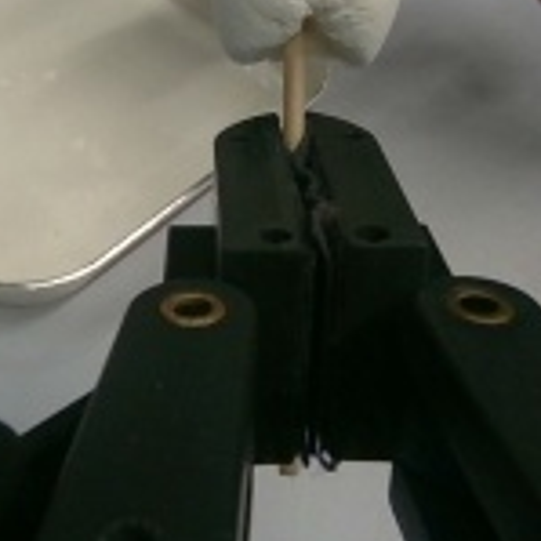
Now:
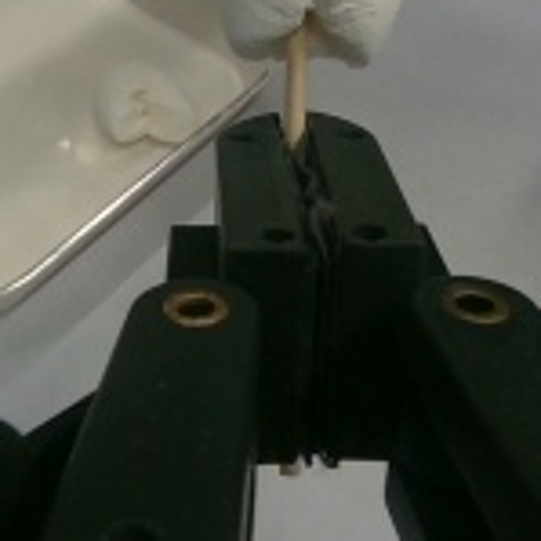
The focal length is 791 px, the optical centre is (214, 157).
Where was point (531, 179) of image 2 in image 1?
out of view
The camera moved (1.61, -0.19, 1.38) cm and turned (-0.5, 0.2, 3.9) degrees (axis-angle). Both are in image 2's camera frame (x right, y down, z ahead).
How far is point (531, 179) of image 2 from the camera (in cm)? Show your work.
Match in image 1: out of view, so can't triangulate
Depth ≈ 24.8 cm
